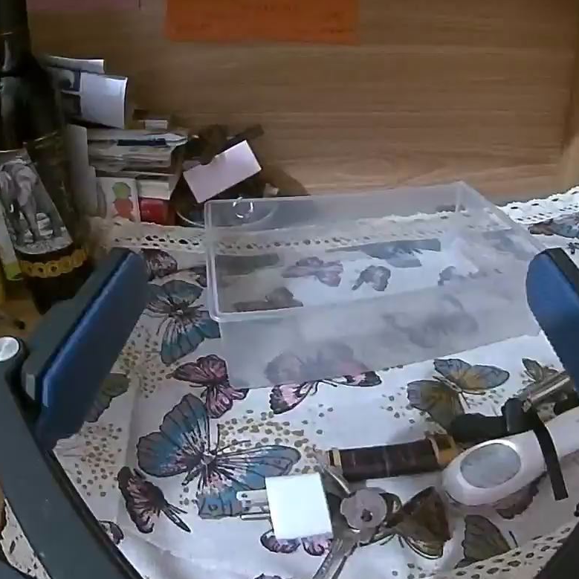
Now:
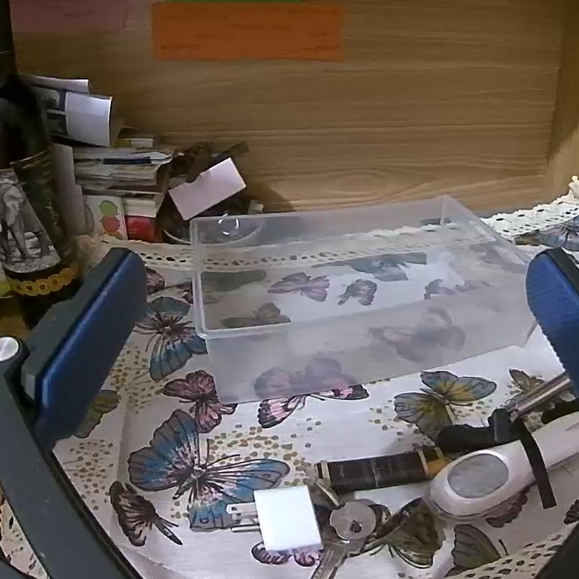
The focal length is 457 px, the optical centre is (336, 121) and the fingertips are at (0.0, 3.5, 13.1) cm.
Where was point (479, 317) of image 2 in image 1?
[492, 305]
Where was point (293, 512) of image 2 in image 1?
[303, 501]
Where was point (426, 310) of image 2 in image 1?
[438, 297]
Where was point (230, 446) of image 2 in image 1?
[240, 431]
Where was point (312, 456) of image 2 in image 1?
[323, 443]
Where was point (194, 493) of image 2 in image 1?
[203, 479]
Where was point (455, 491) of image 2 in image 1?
[467, 481]
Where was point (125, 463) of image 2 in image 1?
[134, 448]
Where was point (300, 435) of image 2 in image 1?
[312, 421]
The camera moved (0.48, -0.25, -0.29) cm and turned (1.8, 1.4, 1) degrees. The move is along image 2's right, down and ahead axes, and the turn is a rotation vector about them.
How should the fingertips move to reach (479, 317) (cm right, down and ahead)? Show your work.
Match in image 1: (492, 305)
Lens distortion: too large to triangulate
Depth ≈ 30.4 cm
Right of the camera ≈ 10.6 cm
Down from the camera ≈ 14.5 cm
Offset = (right, down, depth) - fingertips = (10.6, 14.5, 30.4) - (0.0, 3.5, 13.1) = (10.6, 11.0, 17.3) cm
Is that point where the fingertips would close? no
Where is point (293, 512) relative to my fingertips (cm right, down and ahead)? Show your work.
Match in image 1: (303, 501)
Lens distortion: too large to triangulate
Depth ≈ 15.9 cm
Right of the camera ≈ -2.1 cm
Down from the camera ≈ 18.9 cm
Offset = (right, down, depth) - fingertips = (-2.1, 18.9, 15.9) - (0.0, 3.5, 13.1) = (-2.1, 15.4, 2.8) cm
Is that point where the fingertips would close? no
